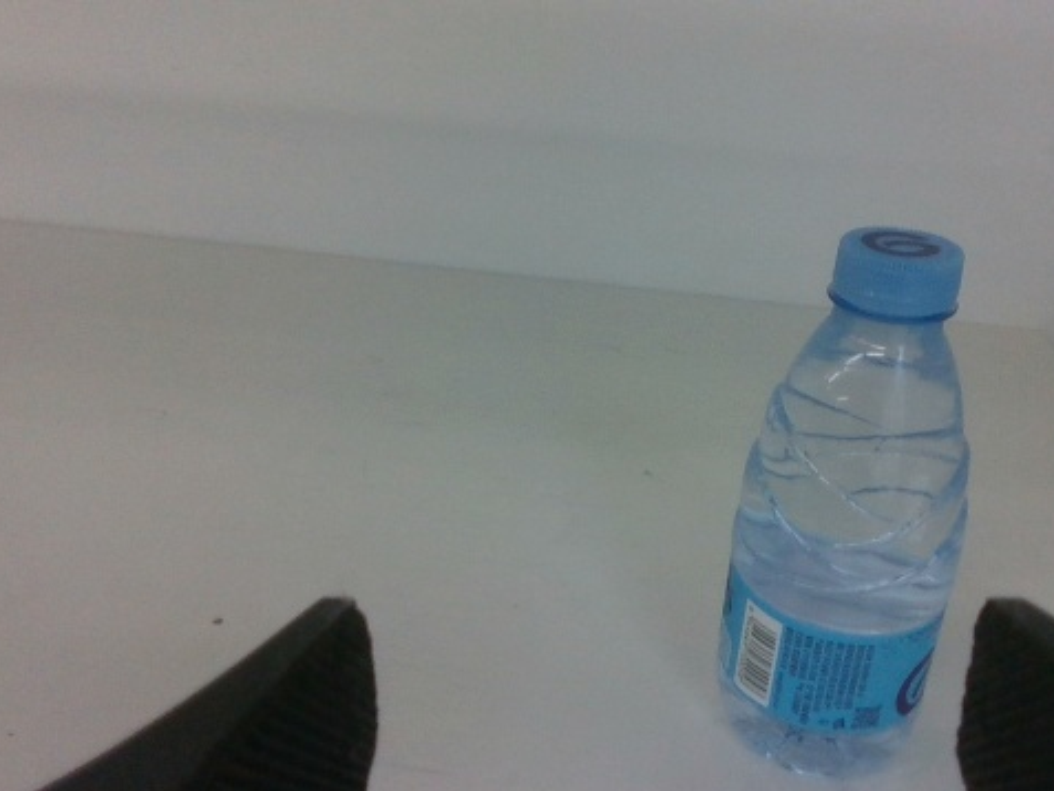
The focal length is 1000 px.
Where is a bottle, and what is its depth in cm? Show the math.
Pixel: (851, 511)
Opposite edges: (743, 478), (964, 522)
Apparent size = √((964 − 743)² + (522 − 478)²) = 225 px
Real size ≈ 6.1 cm
Distance = focal length × real size / apparent size = 1000 × 6.1 / 225 = 27.1 cm
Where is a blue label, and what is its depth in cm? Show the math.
Pixel: (836, 683)
Opposite edges: (726, 638), (924, 684)
Apparent size = √((924 − 726)² + (684 − 638)²) = 203 px
Real size ≈ 5.7 cm
Distance = focal length × real size / apparent size = 1000 × 5.7 / 203 = 28.1 cm
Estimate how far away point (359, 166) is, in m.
0.628
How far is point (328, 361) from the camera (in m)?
0.535
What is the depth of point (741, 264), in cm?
64.0
